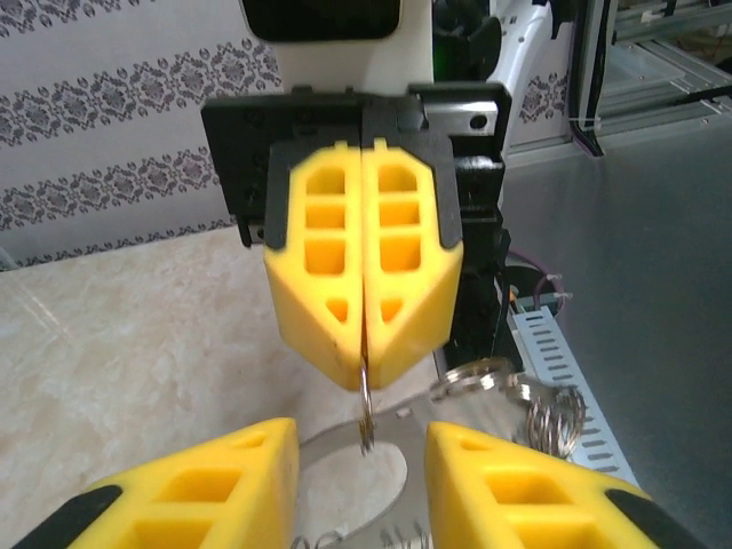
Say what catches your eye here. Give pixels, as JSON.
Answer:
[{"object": "pinched ring", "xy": [364, 444]}]

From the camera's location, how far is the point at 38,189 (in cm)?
72.8

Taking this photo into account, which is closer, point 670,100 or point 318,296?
point 318,296

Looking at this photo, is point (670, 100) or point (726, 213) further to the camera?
point (670, 100)

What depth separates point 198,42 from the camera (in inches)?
23.23

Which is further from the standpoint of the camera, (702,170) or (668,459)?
(702,170)

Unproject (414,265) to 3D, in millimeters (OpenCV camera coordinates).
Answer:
(14, -3, 116)

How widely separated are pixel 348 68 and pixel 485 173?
0.192 feet

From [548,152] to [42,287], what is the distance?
0.802 metres

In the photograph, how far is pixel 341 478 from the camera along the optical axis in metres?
0.386

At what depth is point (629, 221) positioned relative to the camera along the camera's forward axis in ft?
1.777

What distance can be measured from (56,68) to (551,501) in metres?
0.766

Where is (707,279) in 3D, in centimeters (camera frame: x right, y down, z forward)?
(36.1, 0.1, 45.9)

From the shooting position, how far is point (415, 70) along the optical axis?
0.470 ft

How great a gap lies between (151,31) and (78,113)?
0.176 m

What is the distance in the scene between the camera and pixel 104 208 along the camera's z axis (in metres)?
0.755

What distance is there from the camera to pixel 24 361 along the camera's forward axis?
572 mm

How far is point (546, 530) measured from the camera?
0.198 feet
